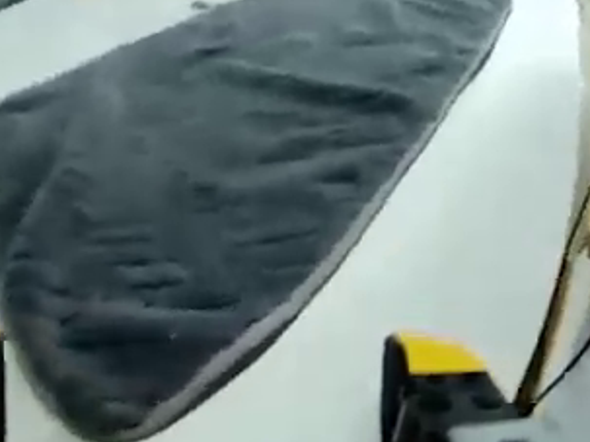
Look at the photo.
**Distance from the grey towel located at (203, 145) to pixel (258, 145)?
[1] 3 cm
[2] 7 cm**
[1]

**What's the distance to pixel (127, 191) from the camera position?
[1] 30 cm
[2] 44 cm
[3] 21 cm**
[3]

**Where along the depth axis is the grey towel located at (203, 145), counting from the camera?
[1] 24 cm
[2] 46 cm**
[1]

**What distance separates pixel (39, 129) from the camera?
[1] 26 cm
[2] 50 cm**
[1]

